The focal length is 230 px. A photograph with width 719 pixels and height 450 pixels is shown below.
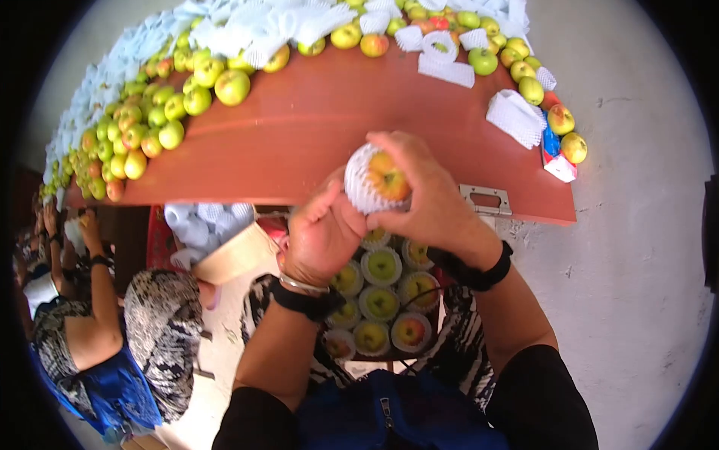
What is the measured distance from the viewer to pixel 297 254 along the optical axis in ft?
0.743

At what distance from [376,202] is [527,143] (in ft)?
1.250

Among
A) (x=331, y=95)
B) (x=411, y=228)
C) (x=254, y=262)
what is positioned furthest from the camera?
(x=254, y=262)

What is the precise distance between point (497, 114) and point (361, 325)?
0.502 metres

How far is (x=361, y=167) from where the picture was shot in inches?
8.79

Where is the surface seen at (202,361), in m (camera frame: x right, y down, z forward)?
(-0.645, 0.542, 0.663)

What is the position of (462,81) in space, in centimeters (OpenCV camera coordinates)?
(20.9, -30.0, 38.2)

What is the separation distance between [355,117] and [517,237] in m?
0.615

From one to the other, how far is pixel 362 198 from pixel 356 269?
0.885ft

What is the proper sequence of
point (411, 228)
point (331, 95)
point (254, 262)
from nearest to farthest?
point (411, 228) → point (331, 95) → point (254, 262)

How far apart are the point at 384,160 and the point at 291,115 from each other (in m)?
0.291

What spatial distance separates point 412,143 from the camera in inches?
8.52

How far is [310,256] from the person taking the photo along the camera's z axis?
0.230 meters

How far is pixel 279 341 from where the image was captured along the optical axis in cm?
22.7

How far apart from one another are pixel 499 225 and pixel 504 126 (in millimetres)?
489

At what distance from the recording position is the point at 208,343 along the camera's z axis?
675 millimetres

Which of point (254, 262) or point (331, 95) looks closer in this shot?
point (331, 95)

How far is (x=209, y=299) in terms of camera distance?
2.147 ft

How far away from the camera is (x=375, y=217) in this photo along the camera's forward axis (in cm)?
23.4

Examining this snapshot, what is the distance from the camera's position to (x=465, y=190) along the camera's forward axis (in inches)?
13.81

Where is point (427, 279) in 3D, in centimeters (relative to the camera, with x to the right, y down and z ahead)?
(14.2, 11.3, 46.1)

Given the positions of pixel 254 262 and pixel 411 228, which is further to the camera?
pixel 254 262
